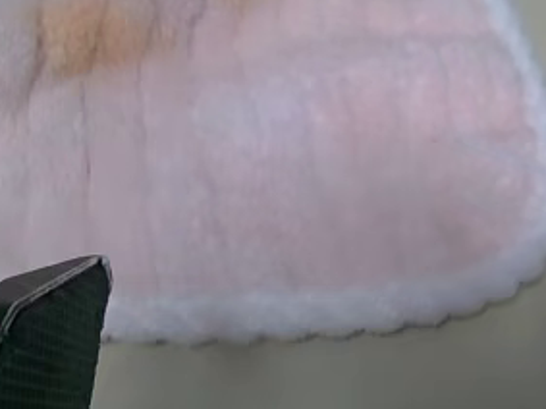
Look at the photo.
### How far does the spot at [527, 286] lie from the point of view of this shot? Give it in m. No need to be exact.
0.16 m

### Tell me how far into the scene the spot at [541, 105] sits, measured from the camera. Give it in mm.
197 mm

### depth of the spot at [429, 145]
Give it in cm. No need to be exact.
18 cm

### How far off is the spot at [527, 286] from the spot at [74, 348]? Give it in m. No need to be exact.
0.11 m

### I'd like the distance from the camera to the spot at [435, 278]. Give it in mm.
159 mm

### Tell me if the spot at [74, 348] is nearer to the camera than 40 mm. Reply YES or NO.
NO

